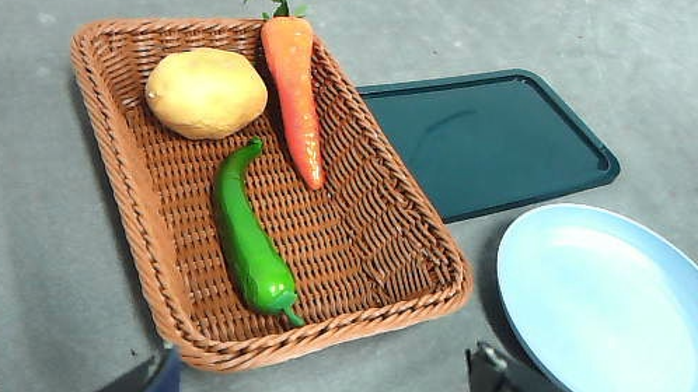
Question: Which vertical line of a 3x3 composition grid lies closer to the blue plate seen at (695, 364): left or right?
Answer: Right

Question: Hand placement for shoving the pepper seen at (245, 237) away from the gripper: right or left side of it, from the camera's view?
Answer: Right

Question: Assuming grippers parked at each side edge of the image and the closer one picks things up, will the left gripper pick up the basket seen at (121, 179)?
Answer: Yes

